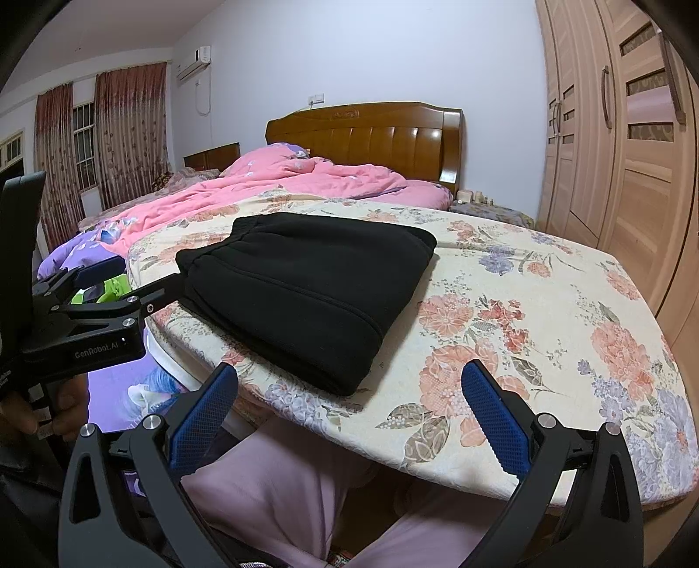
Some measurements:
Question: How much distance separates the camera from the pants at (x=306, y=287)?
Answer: 24.5 cm

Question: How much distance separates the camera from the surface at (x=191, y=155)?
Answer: 312.4 cm

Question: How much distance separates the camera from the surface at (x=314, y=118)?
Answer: 196.8 cm

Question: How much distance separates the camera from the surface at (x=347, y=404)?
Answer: 20.5 cm

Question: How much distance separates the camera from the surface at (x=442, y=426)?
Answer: 17.9 cm

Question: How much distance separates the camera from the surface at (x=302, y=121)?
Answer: 203.4 cm

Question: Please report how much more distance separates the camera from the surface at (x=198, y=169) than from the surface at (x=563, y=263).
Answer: 276.4 cm

